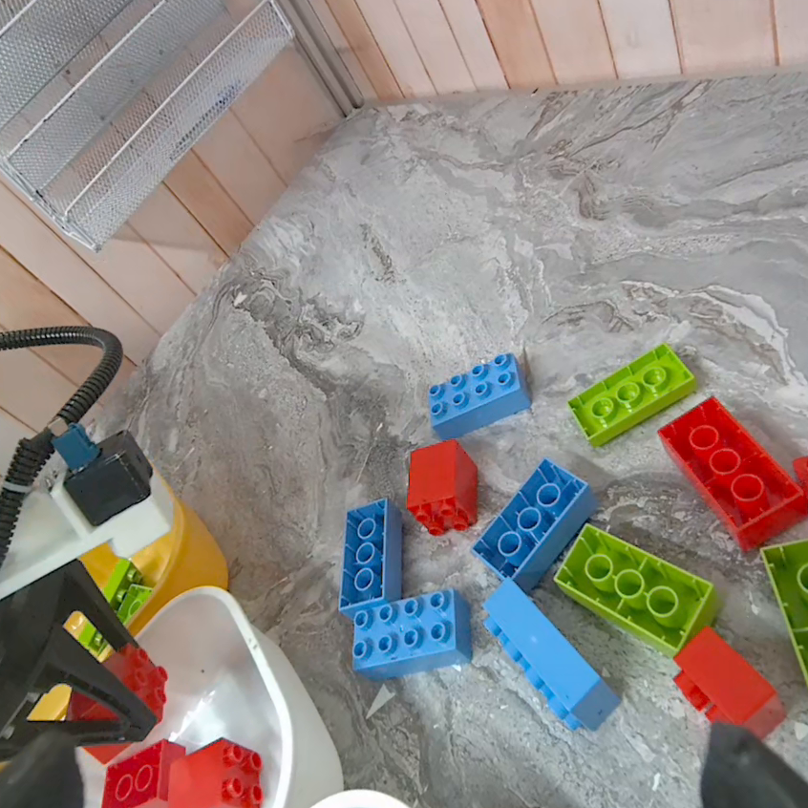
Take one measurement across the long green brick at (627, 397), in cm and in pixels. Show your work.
Actual size ≈ 6.5 cm
Endpoints: (579, 425), (684, 365)
Size in the image = sqrt((684 - 579)^2 + (425 - 365)^2) = 121 px
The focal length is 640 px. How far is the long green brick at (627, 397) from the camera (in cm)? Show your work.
Depth = focal length * actual size / size in the image = 640 * 6.5 / 121 = 34.4 cm
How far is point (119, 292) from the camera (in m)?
0.812
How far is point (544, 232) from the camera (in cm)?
50.2
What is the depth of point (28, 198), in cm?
66.1
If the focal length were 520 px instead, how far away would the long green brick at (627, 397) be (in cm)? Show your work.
Depth = focal length * actual size / size in the image = 520 * 6.5 / 121 = 27.9 cm
